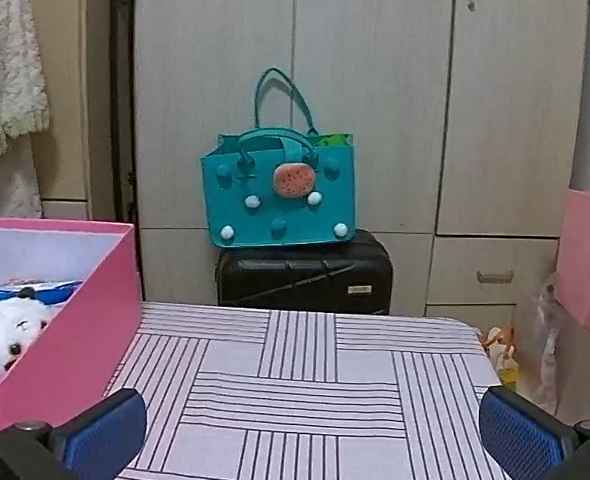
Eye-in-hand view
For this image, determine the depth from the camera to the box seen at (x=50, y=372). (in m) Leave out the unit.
0.345

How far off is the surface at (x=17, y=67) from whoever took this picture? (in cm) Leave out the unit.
112.4

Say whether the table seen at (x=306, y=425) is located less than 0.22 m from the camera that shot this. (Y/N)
N.

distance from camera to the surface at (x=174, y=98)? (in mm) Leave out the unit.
1201

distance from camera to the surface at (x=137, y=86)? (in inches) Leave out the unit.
46.7

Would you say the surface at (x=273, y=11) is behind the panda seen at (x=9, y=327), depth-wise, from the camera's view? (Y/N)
Y.

